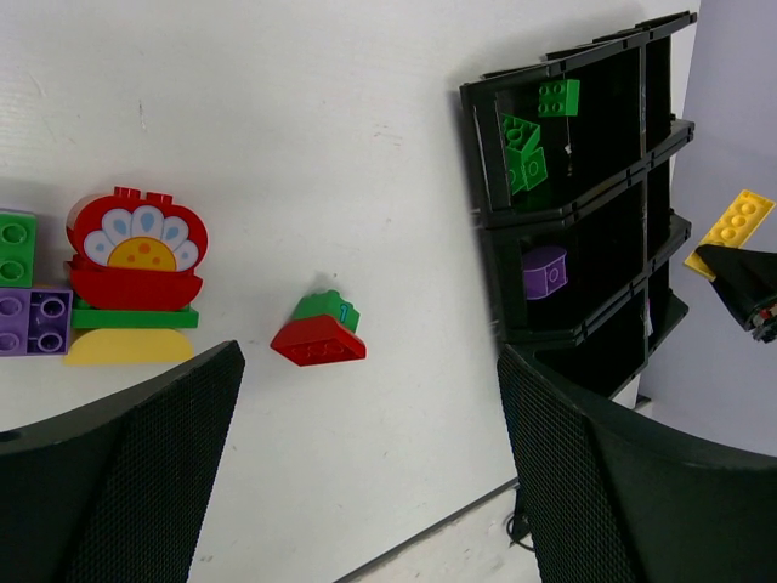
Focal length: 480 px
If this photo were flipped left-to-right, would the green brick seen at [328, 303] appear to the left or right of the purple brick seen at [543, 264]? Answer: Right.
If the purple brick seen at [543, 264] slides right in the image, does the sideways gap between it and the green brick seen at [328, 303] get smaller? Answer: No.
